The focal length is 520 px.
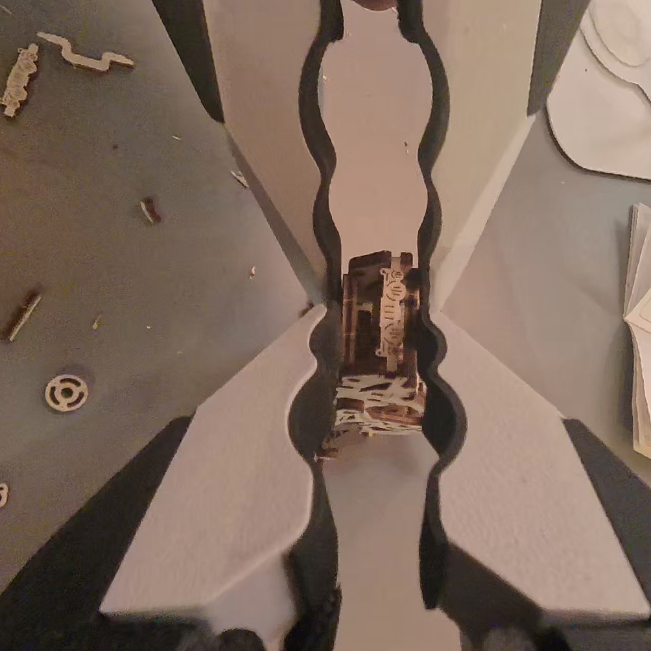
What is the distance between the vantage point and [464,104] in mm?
118

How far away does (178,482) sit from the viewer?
8.1 cm

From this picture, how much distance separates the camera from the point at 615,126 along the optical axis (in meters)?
0.350

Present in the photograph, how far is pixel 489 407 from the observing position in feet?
0.304

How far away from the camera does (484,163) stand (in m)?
0.124

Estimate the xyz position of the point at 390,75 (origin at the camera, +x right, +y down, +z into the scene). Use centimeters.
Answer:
(3.9, -13.2, 29.0)

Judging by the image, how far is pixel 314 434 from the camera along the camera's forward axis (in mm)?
103

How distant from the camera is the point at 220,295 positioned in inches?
8.86

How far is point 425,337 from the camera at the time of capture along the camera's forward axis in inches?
4.74

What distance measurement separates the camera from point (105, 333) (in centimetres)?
20.6
